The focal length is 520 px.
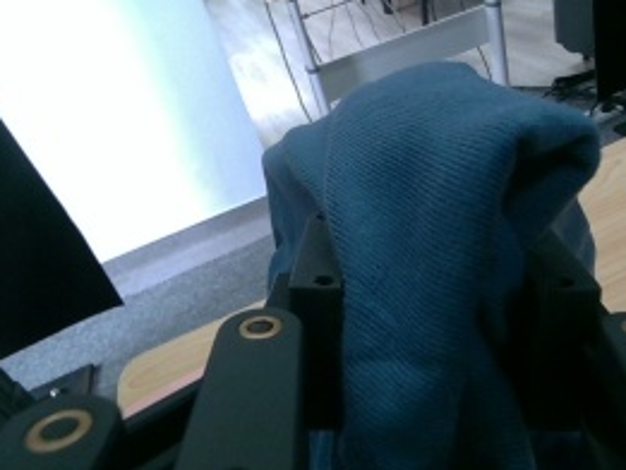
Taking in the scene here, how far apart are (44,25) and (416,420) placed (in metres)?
1.73

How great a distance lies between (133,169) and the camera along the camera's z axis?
176.8 cm

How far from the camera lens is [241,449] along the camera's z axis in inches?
2.03

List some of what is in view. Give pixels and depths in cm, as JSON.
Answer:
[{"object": "blue cloth", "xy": [432, 238], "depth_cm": 6.7}]

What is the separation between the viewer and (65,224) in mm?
1308

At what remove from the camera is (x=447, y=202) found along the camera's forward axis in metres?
0.07

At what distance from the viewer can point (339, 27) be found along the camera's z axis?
123.26 inches

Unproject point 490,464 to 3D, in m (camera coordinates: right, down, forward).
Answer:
(0.025, 0.033, 0.073)

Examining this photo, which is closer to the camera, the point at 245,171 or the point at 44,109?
the point at 44,109

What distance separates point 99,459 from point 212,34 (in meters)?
1.72

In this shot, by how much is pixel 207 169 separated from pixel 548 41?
1847mm

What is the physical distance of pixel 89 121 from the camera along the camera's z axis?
1.66m

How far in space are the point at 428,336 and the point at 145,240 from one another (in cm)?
193.1

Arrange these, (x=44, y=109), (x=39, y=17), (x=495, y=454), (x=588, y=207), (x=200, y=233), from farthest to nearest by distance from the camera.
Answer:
(x=200, y=233) > (x=44, y=109) > (x=39, y=17) > (x=588, y=207) > (x=495, y=454)

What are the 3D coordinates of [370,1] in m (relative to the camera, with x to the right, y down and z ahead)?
(0.410, -1.655, 3.590)

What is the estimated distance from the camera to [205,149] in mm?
1797

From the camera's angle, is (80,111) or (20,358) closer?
(80,111)

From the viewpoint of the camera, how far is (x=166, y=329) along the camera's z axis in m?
1.68
